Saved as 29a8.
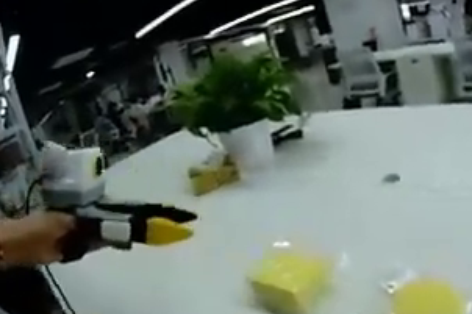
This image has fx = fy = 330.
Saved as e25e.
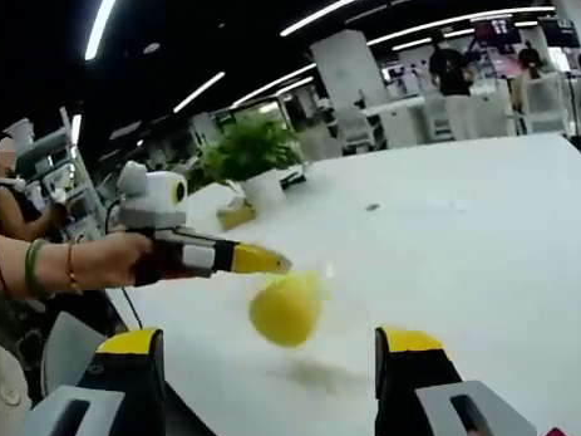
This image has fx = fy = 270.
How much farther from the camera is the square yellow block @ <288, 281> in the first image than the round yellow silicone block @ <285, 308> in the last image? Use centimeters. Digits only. 12.5
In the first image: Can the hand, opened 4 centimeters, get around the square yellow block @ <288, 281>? Nope
